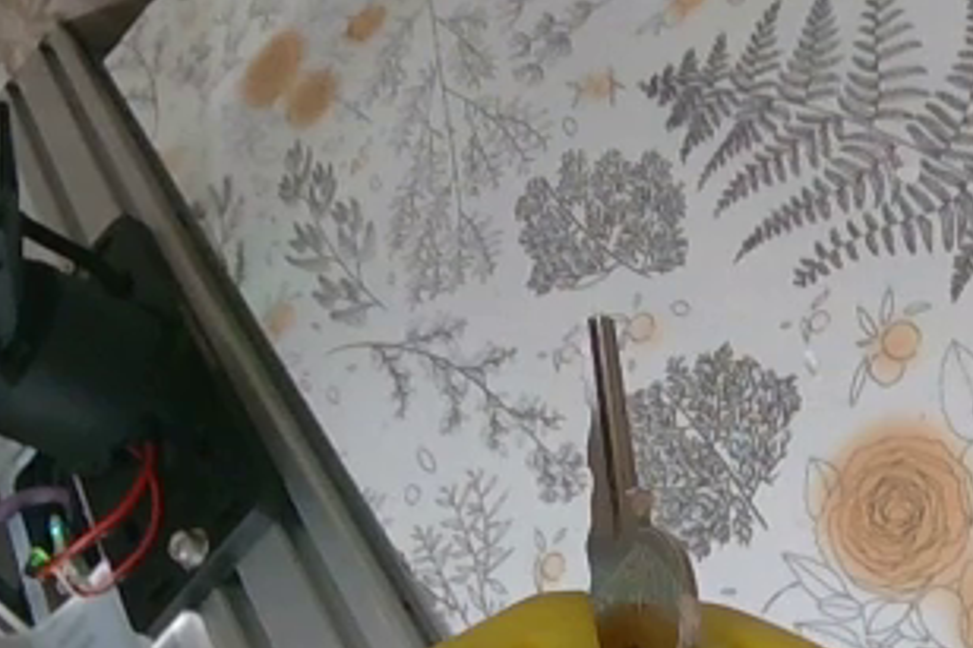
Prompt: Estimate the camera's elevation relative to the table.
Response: The camera is at 27.7cm.

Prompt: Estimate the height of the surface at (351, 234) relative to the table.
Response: It's 0.0cm up.

